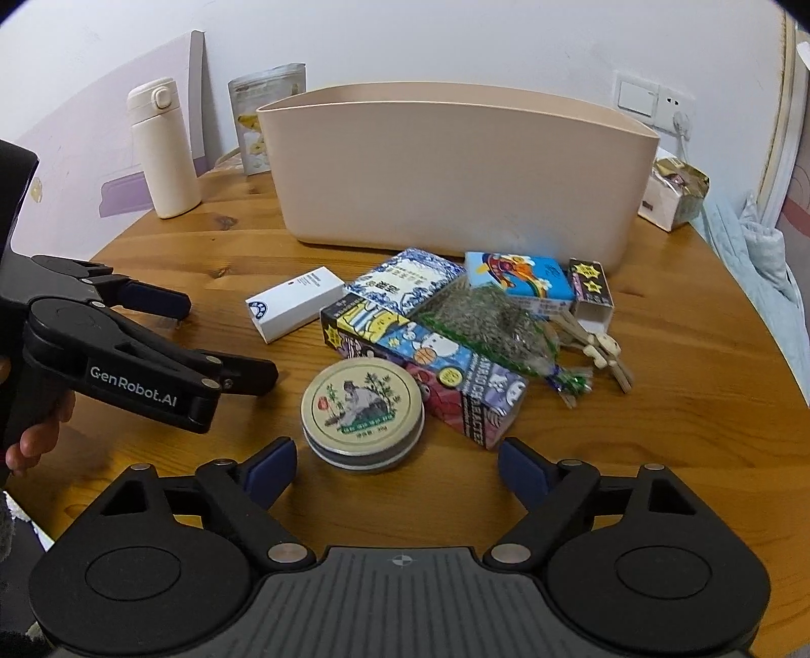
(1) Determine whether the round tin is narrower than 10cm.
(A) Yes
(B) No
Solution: A
